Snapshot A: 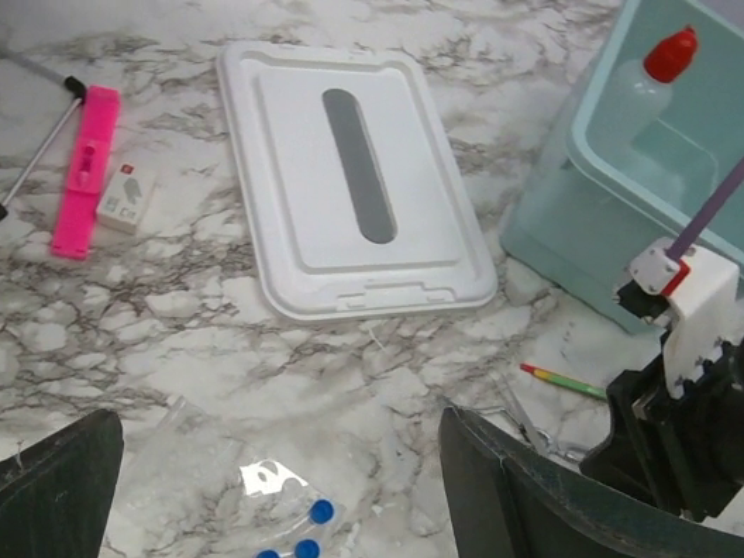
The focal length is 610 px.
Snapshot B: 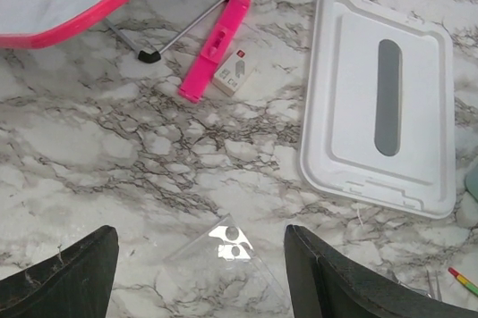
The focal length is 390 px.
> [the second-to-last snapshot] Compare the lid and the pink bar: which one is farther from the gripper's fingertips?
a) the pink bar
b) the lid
a) the pink bar
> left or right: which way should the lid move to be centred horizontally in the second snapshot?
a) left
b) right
a) left
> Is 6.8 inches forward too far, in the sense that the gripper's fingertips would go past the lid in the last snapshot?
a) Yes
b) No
b) No
